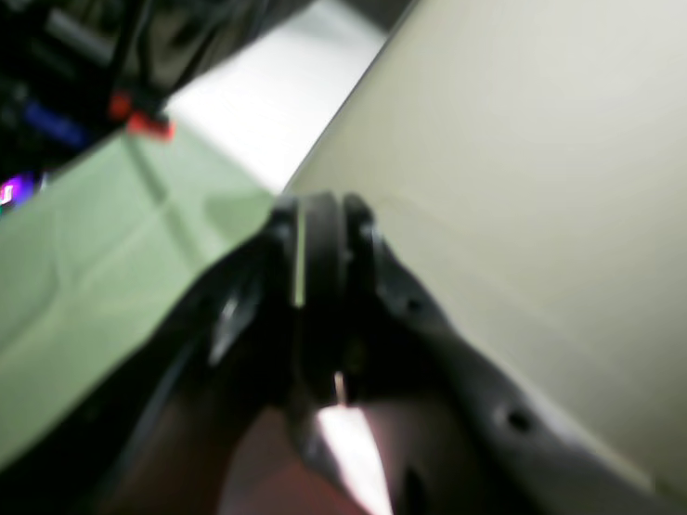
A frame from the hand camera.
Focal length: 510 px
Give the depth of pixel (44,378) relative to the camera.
Approximately 37.9 cm.
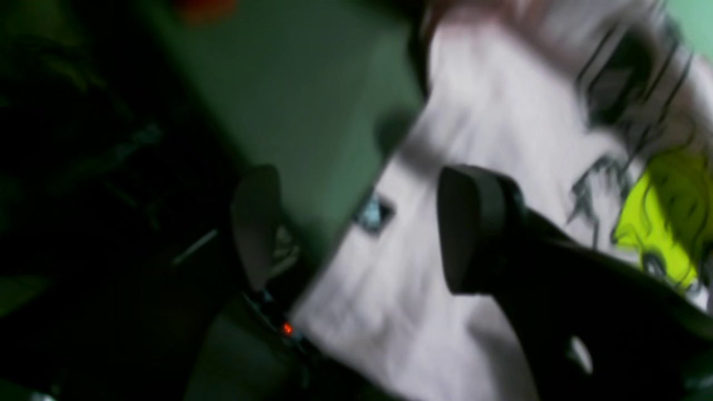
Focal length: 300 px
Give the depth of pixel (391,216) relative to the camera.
Approximately 17.3 cm.
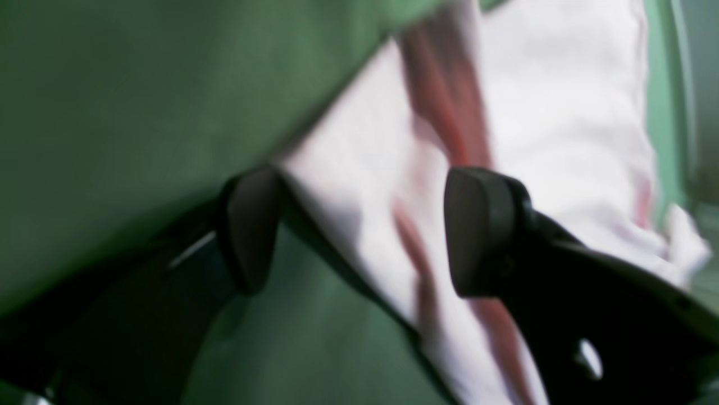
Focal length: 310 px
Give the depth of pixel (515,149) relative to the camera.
Approximately 23.0 cm.
